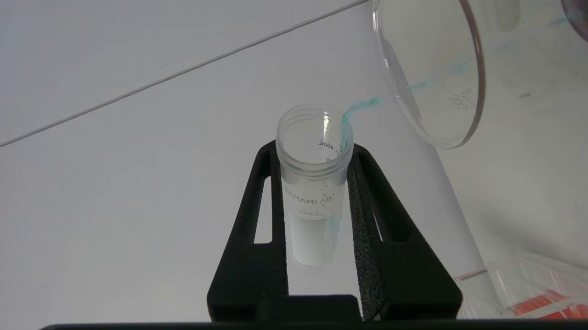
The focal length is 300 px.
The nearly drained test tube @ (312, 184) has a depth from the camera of 116 mm.
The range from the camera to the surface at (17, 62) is 475 mm.
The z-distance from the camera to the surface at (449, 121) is 349 mm.
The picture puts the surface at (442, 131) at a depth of 375 mm.
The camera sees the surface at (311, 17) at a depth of 421 mm.
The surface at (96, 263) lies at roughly 437 mm from the camera.
